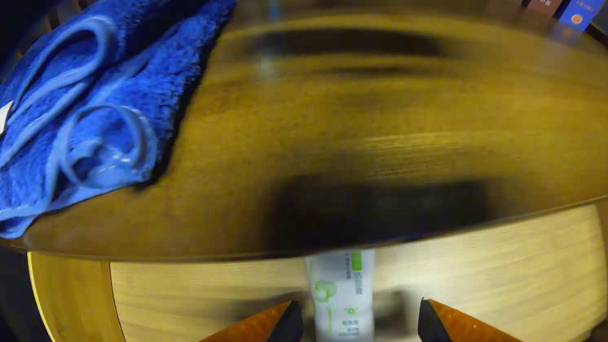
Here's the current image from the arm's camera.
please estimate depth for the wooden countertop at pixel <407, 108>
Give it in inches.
3 inches
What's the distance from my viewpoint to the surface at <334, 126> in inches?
3 inches
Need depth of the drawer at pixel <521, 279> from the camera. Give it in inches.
5 inches
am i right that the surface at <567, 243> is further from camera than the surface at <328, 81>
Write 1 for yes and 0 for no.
1
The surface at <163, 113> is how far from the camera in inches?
3 inches
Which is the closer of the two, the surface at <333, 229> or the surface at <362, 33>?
the surface at <333, 229>
